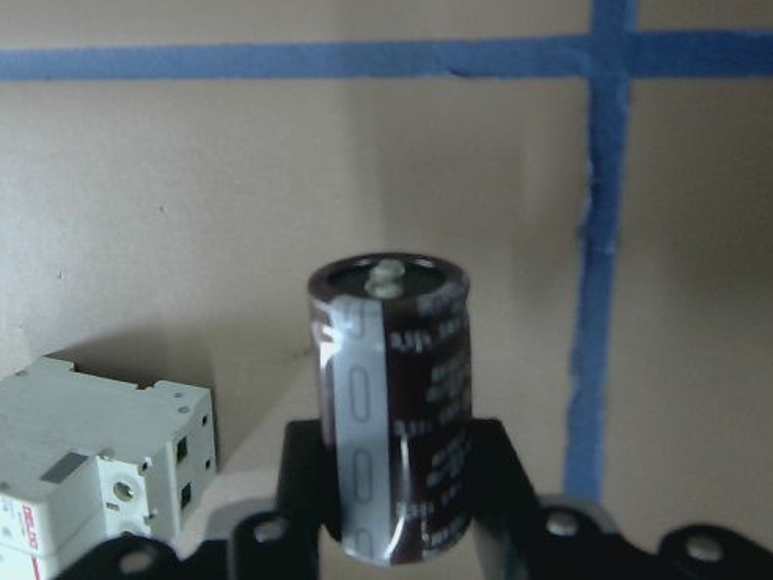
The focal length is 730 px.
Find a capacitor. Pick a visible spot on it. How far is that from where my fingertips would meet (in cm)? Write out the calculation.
Where the fingertips would meet: pixel (392, 466), depth ≈ 16.0 cm
Capacitor: pixel (388, 312), depth ≈ 12.0 cm
Ahead = object depth − fingertip depth = 12.0 − 16.0 = -4.0 cm
Right of the fingertips ≈ -0.3 cm
Down from the fingertips ≈ -4.0 cm
Distance = √(ahead² + right² + down²) = √((-4.0)² + (-0.3)² + (-4.0)²) = 5.7 cm
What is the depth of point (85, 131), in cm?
23.3
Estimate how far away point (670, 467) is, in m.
0.197
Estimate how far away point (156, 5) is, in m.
0.211
